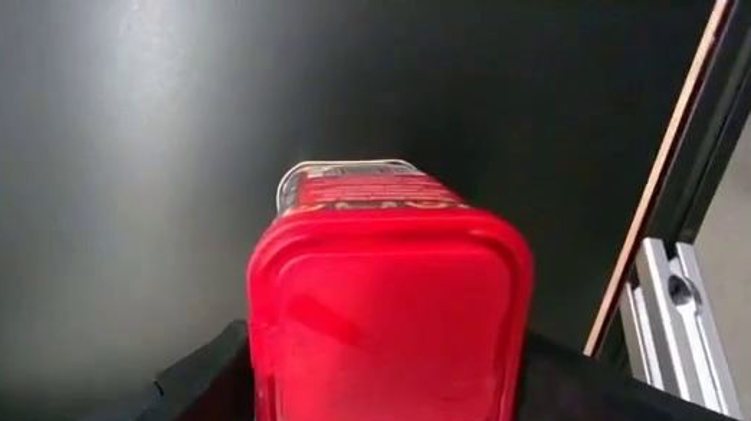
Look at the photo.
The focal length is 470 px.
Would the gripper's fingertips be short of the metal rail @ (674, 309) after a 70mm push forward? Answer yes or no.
No
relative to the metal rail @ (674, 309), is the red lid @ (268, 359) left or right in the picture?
Left
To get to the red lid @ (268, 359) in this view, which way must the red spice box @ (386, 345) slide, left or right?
Left
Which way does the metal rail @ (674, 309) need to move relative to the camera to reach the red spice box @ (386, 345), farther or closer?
Closer
